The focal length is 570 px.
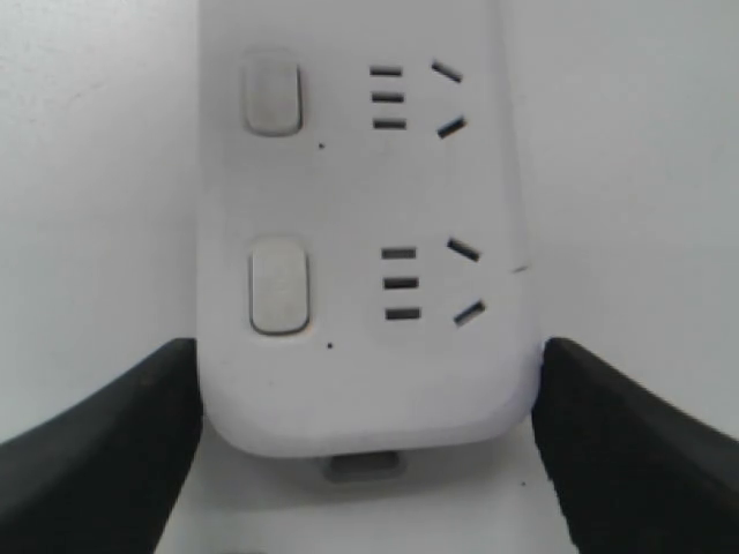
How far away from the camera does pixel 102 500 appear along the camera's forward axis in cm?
6.0

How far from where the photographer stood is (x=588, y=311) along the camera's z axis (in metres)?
0.155

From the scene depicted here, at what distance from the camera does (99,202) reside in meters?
0.142

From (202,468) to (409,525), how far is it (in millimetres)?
60

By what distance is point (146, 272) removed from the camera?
0.457 ft

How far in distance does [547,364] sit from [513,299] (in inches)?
0.59

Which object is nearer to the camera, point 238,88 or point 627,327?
point 238,88

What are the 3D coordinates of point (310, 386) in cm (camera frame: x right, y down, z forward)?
(-1.1, 2.6, 10.8)

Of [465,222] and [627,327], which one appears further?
[627,327]

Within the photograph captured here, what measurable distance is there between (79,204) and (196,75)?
4.5 cm

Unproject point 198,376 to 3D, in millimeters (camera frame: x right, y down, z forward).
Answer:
(-29, 21, 96)

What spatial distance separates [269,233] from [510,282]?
51 mm

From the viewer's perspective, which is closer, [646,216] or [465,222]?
[465,222]

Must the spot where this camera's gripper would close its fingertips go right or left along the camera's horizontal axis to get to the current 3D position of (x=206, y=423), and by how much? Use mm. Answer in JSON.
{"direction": "left", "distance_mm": 29}

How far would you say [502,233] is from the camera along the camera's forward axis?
122 millimetres

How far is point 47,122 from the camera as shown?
0.145 metres

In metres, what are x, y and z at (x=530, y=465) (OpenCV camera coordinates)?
(0.029, 0.038, 0.102)

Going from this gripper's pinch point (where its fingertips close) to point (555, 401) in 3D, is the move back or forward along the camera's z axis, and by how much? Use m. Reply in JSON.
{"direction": "back", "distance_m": 0.028}

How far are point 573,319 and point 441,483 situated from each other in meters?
0.056

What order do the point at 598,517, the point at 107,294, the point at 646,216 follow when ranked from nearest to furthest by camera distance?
the point at 598,517, the point at 107,294, the point at 646,216

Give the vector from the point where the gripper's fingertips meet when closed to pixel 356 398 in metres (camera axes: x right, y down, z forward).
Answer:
(-0.004, -0.004, -0.011)

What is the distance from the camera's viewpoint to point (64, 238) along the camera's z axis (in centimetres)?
13.8

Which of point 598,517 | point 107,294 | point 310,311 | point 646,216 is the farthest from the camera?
point 646,216

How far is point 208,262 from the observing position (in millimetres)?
112

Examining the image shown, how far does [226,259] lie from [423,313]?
1.60 inches

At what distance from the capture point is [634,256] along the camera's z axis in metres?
0.161

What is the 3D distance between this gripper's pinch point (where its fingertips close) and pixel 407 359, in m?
0.014
